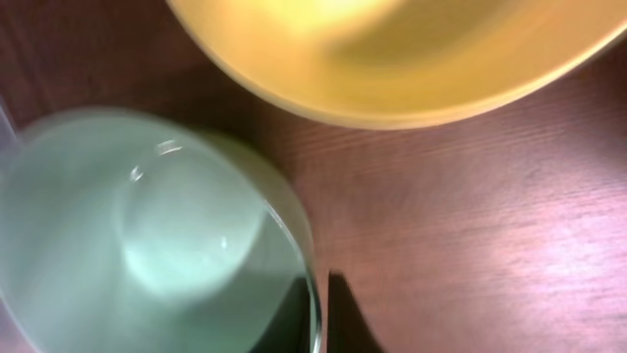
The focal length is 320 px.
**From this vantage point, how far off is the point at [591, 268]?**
4.7 inches

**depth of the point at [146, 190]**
5.6 inches

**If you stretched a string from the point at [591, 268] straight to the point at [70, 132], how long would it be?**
8.2 inches

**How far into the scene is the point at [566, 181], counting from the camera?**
4.5 inches

